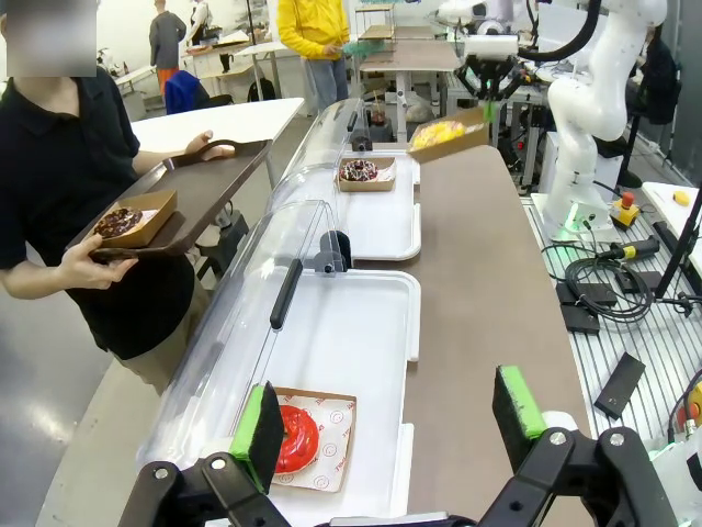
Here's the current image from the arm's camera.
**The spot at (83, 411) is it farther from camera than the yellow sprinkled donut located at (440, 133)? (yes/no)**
Yes.

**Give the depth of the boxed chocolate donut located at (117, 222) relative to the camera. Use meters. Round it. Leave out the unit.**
0.50

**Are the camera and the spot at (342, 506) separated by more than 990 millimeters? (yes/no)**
No.

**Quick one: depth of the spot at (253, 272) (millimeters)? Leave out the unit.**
463

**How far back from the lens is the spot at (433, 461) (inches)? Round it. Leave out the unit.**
17

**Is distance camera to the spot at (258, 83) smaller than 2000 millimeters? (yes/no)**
No.

